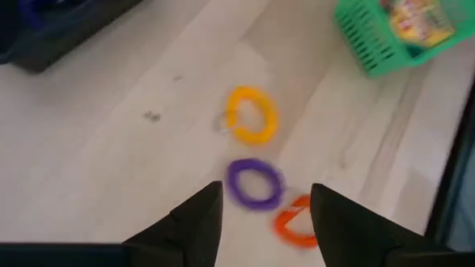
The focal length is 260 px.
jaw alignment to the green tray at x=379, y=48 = Right 137 mm; up 61 mm
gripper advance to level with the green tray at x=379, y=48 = 202 mm
